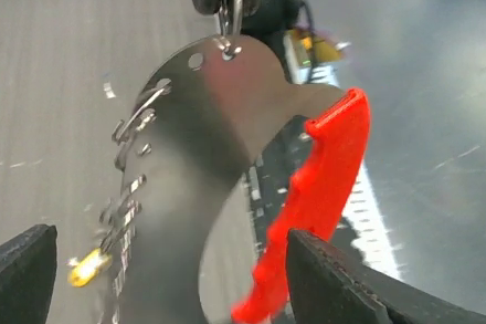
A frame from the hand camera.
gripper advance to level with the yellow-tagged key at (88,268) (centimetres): 16.6
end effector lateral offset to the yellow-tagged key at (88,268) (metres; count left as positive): 0.089
